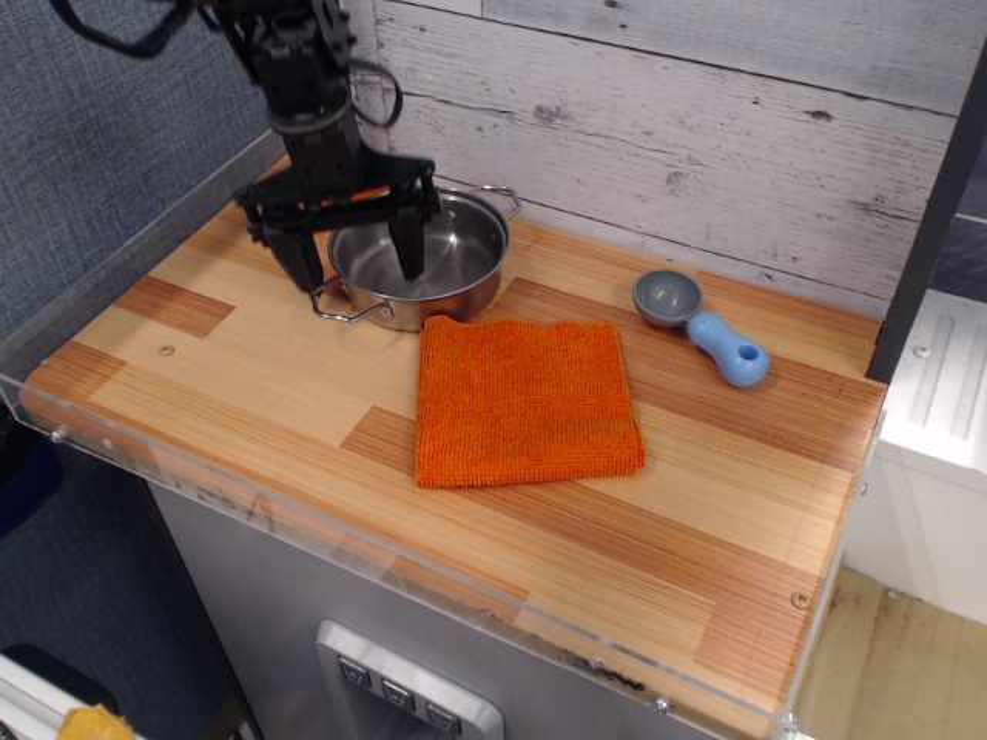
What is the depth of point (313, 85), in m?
0.416
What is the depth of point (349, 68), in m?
0.429
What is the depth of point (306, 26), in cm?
41.7
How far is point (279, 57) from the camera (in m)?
0.406
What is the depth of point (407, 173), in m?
0.469
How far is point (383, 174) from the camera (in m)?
0.470
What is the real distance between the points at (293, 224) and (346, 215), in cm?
2.8
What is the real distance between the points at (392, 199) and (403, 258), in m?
0.032
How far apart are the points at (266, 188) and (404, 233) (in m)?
0.073
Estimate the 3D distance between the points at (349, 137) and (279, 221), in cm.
6.0
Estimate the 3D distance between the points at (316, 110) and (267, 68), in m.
0.028
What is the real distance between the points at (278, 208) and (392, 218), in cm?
6.0
